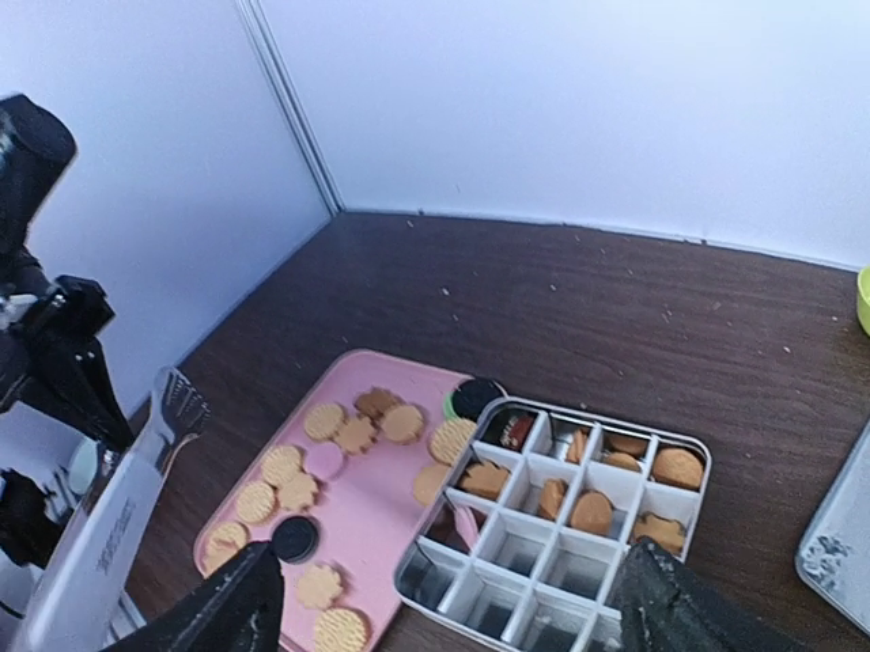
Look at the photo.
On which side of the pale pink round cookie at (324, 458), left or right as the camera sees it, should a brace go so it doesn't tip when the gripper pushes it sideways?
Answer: Left.
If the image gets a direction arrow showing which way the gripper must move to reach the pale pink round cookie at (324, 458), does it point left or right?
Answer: Left.
